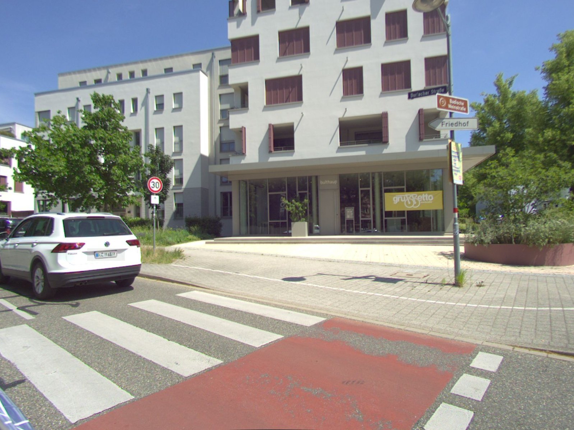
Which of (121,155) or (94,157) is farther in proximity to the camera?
(121,155)

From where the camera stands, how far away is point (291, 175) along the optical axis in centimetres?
2145

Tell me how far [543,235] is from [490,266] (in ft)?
5.28

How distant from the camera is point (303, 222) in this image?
787 inches

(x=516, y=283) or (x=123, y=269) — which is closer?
(x=123, y=269)

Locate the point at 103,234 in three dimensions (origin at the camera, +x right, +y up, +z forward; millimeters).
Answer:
(-3279, -331, 6289)

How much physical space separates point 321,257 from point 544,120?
19.2 meters

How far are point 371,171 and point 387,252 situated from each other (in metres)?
7.36

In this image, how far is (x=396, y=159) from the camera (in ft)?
61.4

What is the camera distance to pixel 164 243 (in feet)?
63.2

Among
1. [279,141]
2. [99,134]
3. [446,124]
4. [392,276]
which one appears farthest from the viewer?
[279,141]

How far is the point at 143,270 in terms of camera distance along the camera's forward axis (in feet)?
22.6

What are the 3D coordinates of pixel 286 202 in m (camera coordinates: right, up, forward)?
(-0.06, 0.68, 20.00)

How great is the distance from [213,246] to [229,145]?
602 inches

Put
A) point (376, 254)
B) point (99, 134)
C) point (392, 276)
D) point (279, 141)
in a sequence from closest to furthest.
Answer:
point (392, 276) → point (376, 254) → point (99, 134) → point (279, 141)

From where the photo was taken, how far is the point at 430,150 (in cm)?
1975

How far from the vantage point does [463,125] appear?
24.8 ft

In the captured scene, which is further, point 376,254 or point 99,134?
point 99,134

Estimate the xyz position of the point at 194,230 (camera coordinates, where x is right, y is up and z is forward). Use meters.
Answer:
(-6.69, -1.12, 25.74)

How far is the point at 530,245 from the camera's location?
34.0 feet

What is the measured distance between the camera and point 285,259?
12.7 metres

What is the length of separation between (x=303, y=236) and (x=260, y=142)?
21.3 feet

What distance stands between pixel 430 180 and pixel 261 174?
11.1 meters
